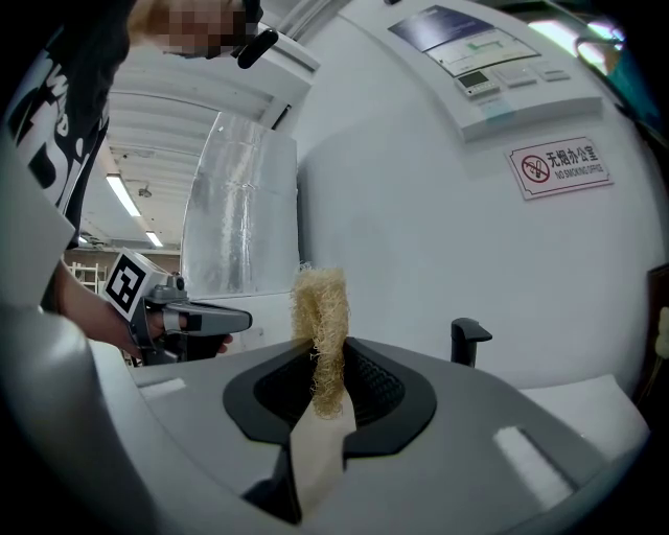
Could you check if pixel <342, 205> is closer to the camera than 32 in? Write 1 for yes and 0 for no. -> 1
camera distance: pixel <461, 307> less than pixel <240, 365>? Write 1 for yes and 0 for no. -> 0
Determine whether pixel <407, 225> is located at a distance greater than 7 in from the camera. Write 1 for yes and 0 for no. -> 1
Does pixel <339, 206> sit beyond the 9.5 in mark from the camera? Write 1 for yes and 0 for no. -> 1
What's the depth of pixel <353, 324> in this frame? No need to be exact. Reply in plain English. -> I'd estimate 18 in.
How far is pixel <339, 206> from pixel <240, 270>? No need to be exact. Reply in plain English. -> About 14 in apart.
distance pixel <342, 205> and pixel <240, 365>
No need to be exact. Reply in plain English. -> 20 in or so.
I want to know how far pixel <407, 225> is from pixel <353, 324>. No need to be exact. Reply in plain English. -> Looks like 12 in.
